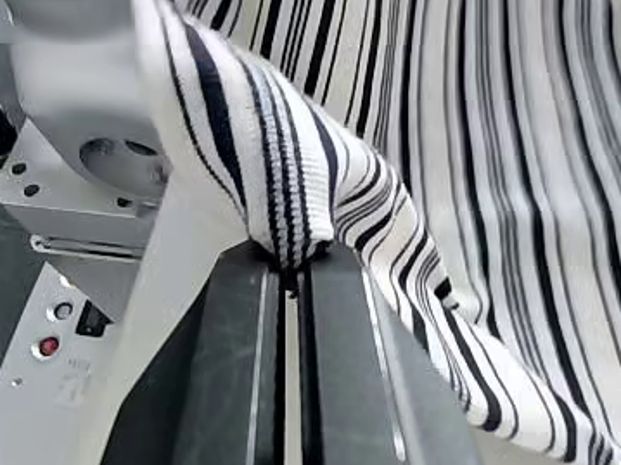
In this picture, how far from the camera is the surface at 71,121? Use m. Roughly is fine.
0.24
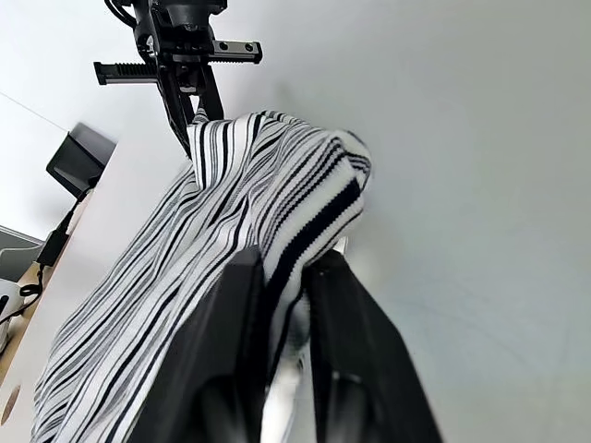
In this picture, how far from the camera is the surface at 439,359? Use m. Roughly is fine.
0.10
